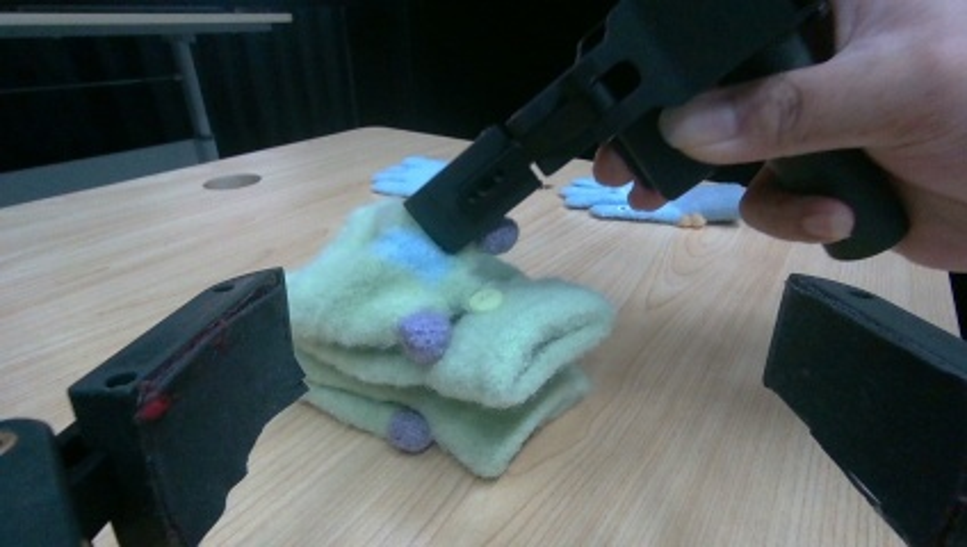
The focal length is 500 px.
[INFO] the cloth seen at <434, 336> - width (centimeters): 7.3
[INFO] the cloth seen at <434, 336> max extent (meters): 0.110
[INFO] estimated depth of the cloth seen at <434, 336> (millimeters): 145
